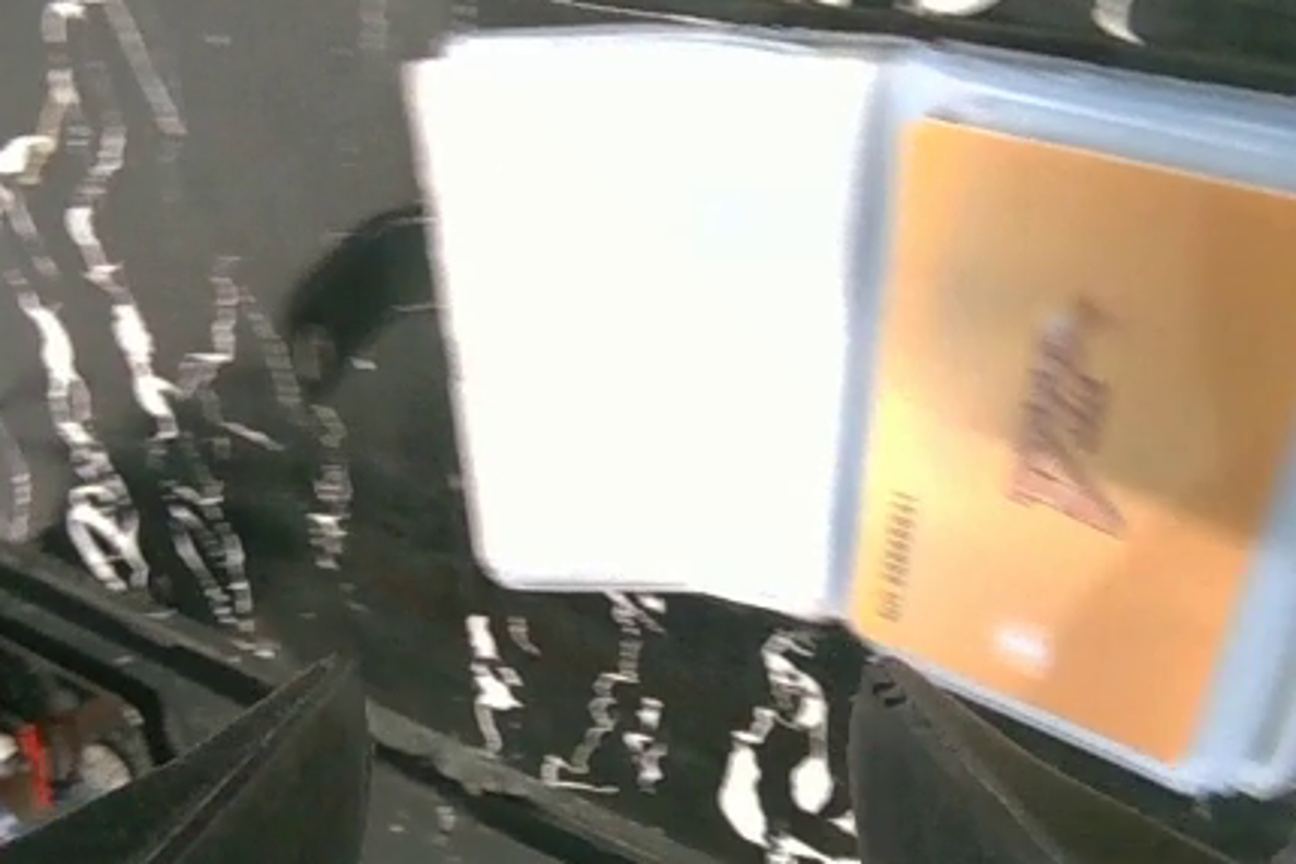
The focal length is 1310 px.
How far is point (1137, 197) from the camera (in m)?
0.153
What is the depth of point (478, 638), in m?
0.293
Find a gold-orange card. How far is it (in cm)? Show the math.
Location: (1113, 288)
Edge pixels: (873, 403), (1275, 489)
Apparent size = √((1275 - 873)² + (489 - 403)²) = 411 px
True size ≈ 5.4 cm
Distance from the camera = focal length × true size / apparent size = 1310 × 5.4 / 411 = 17.2 cm
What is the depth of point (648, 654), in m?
0.265
